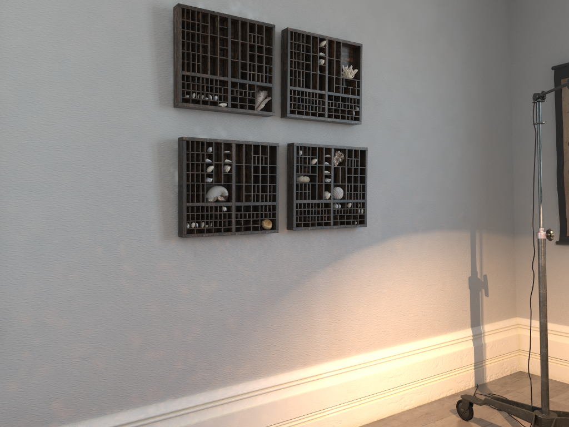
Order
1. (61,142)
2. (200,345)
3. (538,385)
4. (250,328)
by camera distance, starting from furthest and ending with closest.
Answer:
(538,385) > (250,328) > (200,345) > (61,142)

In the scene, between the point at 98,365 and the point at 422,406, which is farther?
the point at 422,406

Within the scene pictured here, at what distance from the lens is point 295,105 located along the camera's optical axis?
2.35m

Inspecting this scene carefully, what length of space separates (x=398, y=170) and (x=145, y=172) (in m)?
1.45

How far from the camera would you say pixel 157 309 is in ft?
6.63

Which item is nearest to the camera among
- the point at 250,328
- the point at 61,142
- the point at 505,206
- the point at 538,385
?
the point at 61,142

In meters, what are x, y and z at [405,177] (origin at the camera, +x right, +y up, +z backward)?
(0.70, 0.19, -2.83)

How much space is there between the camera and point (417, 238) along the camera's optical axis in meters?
2.88

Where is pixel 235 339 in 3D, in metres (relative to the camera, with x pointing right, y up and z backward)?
(-0.22, -0.58, -2.22)

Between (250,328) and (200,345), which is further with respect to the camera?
(250,328)

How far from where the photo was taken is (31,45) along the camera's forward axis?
5.83 ft

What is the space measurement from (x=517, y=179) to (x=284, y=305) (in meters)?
2.02

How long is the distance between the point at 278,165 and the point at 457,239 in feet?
4.71

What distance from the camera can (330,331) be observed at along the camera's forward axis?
2515mm

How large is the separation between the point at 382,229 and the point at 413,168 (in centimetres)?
43

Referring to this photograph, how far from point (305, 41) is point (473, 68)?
137cm

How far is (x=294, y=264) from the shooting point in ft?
7.86

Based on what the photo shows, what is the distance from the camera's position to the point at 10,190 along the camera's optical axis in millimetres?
1733

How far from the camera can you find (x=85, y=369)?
73.4 inches

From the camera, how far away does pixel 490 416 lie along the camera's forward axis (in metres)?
2.64

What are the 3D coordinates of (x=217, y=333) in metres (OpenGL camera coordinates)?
(-0.29, -0.54, -2.17)

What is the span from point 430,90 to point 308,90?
98 centimetres

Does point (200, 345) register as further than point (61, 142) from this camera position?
Yes
